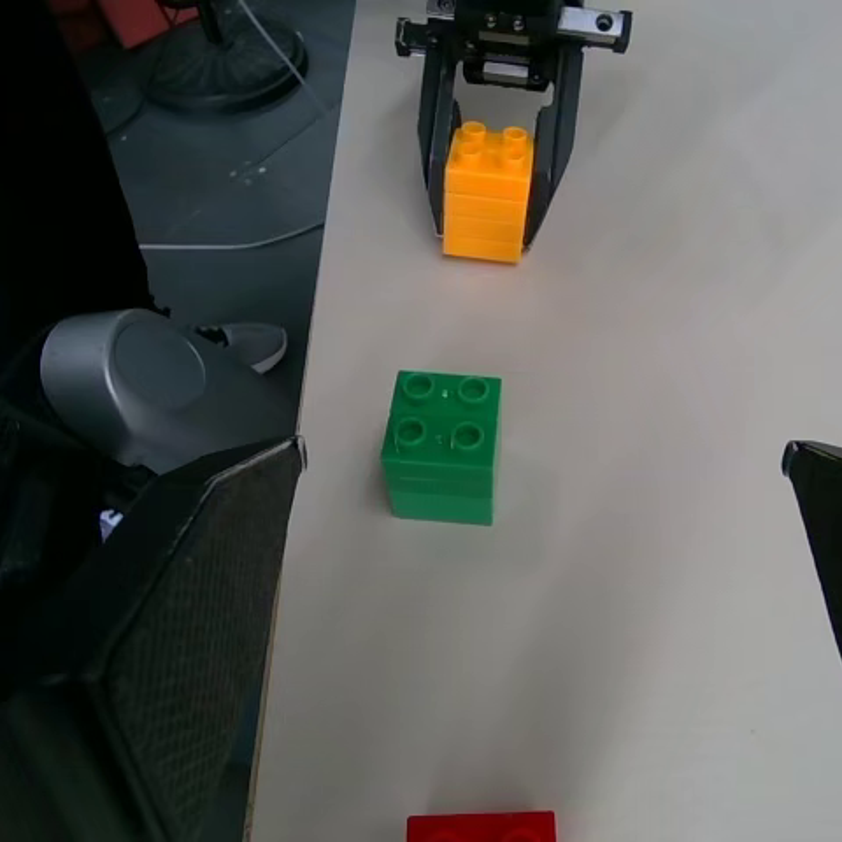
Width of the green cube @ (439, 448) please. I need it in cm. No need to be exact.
3

